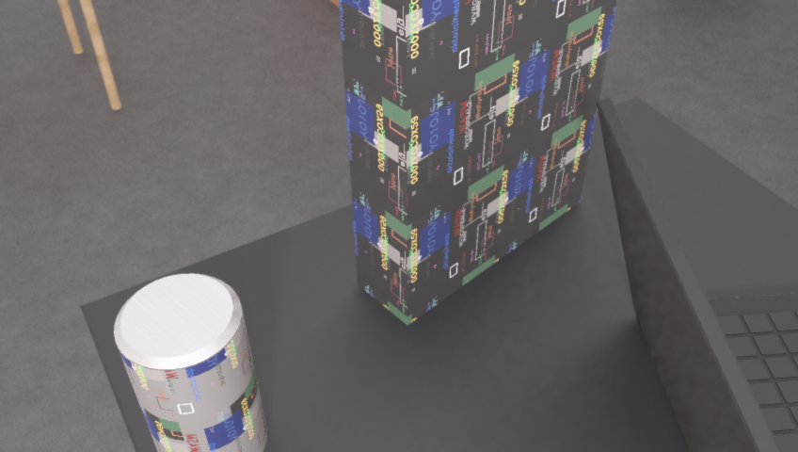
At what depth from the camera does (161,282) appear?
0.443 metres

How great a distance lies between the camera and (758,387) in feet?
1.704

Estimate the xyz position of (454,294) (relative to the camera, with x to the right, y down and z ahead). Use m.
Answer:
(0.041, 0.050, 0.599)

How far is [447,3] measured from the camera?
0.431 meters

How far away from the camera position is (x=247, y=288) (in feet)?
1.986

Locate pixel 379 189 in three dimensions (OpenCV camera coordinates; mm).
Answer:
(-12, -23, 516)

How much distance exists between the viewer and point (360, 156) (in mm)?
514

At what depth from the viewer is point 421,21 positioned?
424mm

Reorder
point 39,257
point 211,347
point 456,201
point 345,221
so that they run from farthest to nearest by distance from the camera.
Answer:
1. point 39,257
2. point 345,221
3. point 456,201
4. point 211,347

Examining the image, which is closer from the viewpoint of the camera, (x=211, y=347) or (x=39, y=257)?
(x=211, y=347)

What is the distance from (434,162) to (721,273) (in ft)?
0.851

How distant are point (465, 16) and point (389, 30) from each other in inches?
1.83

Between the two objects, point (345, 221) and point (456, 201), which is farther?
point (345, 221)

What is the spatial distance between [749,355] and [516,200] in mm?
188

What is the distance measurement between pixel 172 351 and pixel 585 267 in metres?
0.332

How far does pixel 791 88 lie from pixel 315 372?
91.43 inches

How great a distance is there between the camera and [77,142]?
90.02 inches

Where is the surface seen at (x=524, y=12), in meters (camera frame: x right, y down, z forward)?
(0.075, -0.127, 0.484)

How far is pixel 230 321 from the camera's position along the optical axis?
1.384ft

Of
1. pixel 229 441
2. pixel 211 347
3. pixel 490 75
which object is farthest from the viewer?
pixel 490 75

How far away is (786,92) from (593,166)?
201.7cm

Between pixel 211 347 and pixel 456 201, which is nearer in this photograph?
pixel 211 347

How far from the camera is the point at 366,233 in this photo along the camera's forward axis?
0.557 meters
